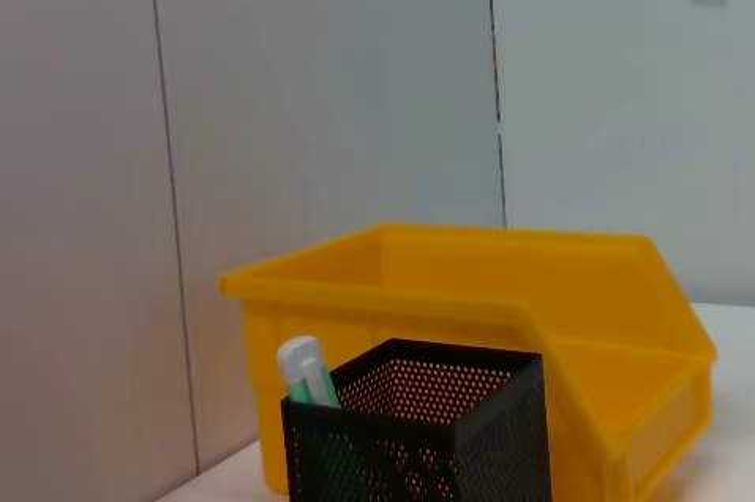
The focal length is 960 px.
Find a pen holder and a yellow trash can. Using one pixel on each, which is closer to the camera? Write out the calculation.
Pen holder: at (401, 453), depth ≈ 32.2 cm
Yellow trash can: at (588, 300), depth ≈ 53.7 cm
Depths: 32.2 < 53.7
Closer to the camera: pen holder
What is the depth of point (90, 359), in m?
0.487
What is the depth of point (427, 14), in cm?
79.1
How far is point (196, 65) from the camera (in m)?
0.557
